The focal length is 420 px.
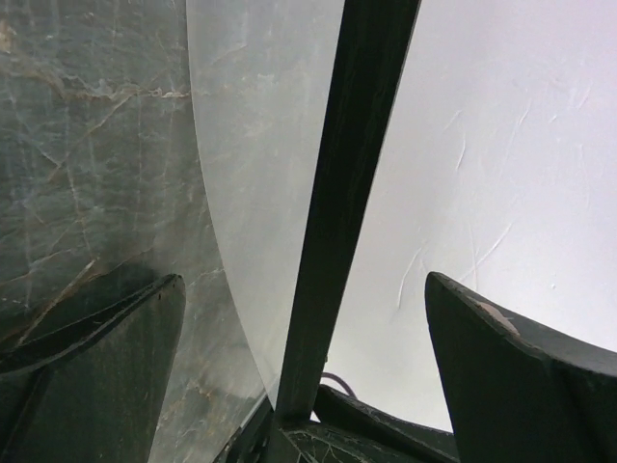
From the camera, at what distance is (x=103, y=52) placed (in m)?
0.090

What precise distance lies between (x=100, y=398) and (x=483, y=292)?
2.290 feet

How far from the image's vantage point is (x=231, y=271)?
0.717 feet

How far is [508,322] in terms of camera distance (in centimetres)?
9.7

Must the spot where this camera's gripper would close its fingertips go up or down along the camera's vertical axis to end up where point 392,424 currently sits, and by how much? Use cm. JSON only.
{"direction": "down", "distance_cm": 6.2}

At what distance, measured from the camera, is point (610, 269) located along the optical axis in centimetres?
66.2

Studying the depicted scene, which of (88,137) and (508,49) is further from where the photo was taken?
(508,49)

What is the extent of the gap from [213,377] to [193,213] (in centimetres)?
12.8

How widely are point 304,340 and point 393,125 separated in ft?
2.059

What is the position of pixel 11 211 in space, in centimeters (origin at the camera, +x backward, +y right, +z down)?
(-7.9, -5.7, -0.4)

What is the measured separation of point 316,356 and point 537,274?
0.647 m

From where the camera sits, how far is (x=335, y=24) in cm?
28.0

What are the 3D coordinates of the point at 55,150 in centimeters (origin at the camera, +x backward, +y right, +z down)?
(-8.5, -5.2, -1.7)

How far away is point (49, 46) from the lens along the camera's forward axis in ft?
0.252

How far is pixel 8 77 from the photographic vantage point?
0.071m

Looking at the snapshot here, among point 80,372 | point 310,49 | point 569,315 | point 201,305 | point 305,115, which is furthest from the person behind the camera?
point 569,315

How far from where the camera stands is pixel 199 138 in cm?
14.2

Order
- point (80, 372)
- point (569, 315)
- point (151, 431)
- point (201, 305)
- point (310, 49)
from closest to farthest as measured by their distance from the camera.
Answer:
point (80, 372) < point (151, 431) < point (201, 305) < point (310, 49) < point (569, 315)

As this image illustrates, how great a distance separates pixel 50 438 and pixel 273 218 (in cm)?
20.5

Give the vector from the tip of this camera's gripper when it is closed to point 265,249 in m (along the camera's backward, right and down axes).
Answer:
(-0.124, -0.026, -0.007)

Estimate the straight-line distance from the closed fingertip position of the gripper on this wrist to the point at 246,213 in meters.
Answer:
0.078

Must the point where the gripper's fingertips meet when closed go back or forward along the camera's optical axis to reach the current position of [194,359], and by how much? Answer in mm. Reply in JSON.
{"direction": "forward", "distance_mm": 53}

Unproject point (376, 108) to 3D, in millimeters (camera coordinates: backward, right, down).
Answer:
(-94, 15, -28)

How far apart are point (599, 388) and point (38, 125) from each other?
106mm

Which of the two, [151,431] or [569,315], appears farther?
[569,315]

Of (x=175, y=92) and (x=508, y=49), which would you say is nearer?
(x=175, y=92)

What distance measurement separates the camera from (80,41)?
3.28 inches
